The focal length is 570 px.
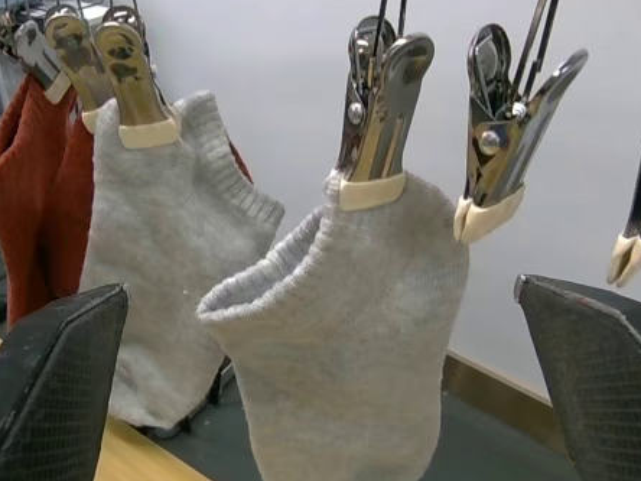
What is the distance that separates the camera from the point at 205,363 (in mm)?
271

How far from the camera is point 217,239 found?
0.773 feet

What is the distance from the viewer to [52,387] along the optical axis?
6.8cm

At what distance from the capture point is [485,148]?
13.7 cm

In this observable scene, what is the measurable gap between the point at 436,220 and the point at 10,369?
0.134 metres

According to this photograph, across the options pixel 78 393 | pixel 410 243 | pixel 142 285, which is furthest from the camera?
pixel 142 285

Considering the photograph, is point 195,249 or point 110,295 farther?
point 195,249

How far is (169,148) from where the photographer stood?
21.7cm

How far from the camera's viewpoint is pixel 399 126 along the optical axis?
152mm

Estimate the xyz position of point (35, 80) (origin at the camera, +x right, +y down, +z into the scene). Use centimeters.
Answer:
(-12.9, -7.2, 24.4)

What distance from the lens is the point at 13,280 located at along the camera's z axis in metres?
0.265

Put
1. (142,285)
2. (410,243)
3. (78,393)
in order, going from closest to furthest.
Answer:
(78,393), (410,243), (142,285)

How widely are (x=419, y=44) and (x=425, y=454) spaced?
0.164m

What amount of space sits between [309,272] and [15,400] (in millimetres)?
112

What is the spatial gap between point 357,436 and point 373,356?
0.138ft

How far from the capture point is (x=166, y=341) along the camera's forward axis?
0.268m

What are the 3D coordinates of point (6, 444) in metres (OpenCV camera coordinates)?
(-0.034, 0.022, 0.058)

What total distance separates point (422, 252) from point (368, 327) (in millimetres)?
31

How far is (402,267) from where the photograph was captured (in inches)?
7.17

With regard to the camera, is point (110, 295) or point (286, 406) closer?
point (110, 295)

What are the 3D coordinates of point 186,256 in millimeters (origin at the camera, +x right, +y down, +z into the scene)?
(-56, 7, 234)

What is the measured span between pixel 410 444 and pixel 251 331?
3.50 inches

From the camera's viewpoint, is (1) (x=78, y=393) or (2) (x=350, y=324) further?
(2) (x=350, y=324)
